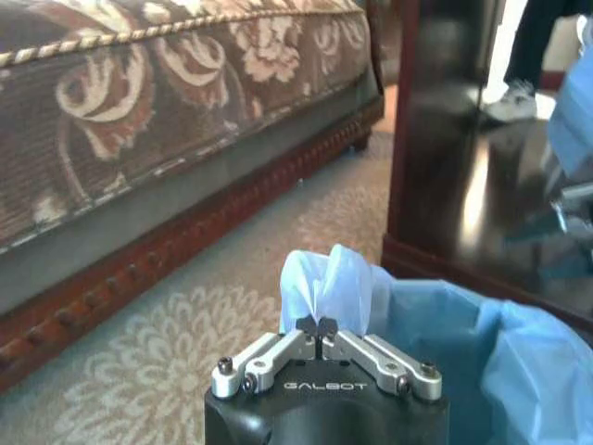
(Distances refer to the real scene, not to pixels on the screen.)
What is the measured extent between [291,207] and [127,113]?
615mm

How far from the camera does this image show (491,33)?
1217mm

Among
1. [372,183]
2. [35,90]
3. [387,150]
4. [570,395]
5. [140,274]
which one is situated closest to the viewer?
[570,395]

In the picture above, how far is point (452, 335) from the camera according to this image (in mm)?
279

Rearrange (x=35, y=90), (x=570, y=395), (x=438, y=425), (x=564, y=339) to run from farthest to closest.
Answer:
(x=35, y=90), (x=564, y=339), (x=570, y=395), (x=438, y=425)

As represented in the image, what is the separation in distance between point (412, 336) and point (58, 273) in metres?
0.54

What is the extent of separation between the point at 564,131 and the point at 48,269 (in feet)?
2.70

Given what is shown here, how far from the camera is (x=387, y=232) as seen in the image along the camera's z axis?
732 millimetres

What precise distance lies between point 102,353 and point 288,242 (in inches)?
18.72

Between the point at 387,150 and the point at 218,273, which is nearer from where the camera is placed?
the point at 218,273

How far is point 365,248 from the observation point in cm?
82.2

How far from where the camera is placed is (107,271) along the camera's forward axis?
544mm

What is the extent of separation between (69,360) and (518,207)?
108.5 centimetres

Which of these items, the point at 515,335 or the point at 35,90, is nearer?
the point at 515,335

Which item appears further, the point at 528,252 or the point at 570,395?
the point at 528,252

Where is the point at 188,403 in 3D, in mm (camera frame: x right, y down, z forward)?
(-196, 234, 522)

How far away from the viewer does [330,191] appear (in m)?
1.09

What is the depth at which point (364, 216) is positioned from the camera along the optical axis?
95.3 cm

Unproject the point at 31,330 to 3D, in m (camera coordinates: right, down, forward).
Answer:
(-0.419, 0.124, 0.464)

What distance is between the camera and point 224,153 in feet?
2.35

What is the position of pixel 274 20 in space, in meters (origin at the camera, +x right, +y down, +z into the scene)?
(-0.060, -0.349, 0.688)

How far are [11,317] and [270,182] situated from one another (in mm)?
566

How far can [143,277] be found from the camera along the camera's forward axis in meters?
0.59
